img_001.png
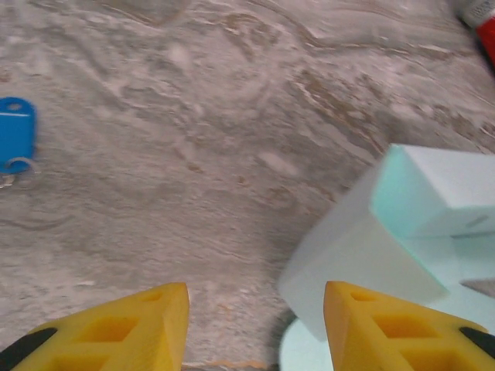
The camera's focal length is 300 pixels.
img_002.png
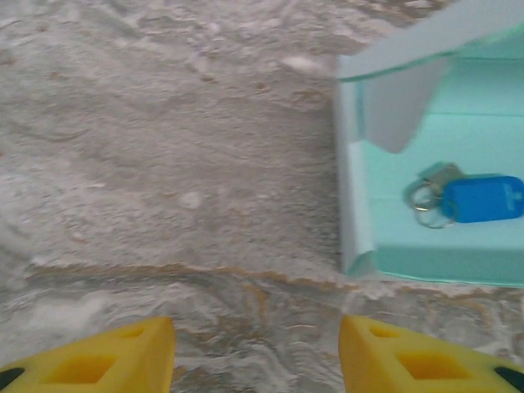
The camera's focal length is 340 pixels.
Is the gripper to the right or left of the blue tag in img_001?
right
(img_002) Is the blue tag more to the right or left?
right
